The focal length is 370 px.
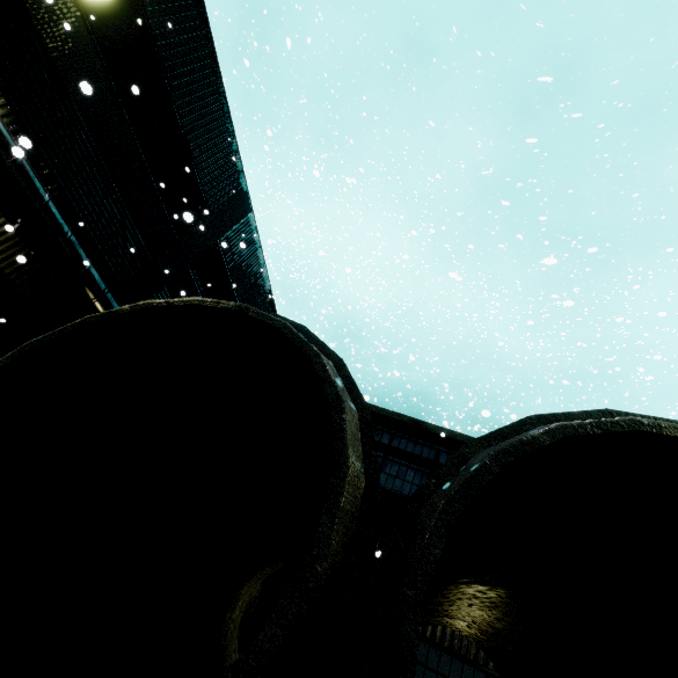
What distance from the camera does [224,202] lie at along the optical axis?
597 inches

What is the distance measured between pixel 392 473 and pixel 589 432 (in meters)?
8.00

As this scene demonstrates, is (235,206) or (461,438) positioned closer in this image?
(461,438)

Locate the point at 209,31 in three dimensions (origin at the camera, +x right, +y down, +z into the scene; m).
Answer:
(-4.24, -9.97, 12.18)

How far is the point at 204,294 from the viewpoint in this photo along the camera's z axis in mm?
15445

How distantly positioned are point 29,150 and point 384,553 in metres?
11.7

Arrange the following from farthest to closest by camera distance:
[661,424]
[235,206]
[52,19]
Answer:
[235,206]
[52,19]
[661,424]

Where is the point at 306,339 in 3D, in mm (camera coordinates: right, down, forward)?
(-176, 1, 1969)

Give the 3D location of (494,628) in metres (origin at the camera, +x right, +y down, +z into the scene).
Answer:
(1.78, 3.34, 4.22)

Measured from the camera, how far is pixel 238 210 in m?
15.7

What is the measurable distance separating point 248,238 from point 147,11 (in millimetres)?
8217

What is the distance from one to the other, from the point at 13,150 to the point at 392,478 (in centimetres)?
885

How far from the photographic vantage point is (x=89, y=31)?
9.25m

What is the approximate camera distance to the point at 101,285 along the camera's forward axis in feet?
31.6

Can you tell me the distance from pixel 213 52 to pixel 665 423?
15.9 metres

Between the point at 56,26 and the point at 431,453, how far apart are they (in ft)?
43.6

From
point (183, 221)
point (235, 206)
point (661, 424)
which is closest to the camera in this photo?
point (661, 424)

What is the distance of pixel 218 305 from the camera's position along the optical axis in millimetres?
2024

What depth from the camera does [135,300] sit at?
12.1 m

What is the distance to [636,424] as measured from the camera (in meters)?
1.40

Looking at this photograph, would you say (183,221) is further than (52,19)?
Yes

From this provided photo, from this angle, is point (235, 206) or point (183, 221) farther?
point (235, 206)

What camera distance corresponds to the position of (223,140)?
1424cm
